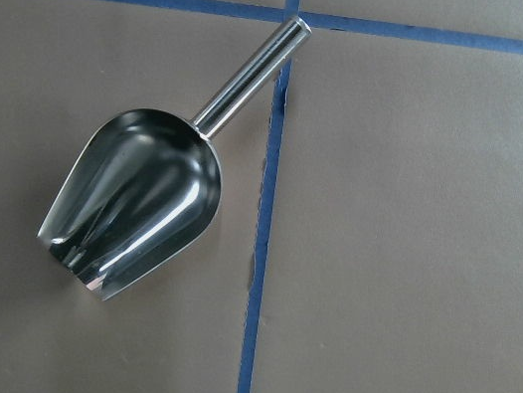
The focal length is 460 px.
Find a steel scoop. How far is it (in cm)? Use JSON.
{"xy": [139, 194], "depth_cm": 31.9}
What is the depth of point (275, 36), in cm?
28.9
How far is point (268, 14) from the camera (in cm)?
34.0
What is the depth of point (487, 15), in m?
0.342
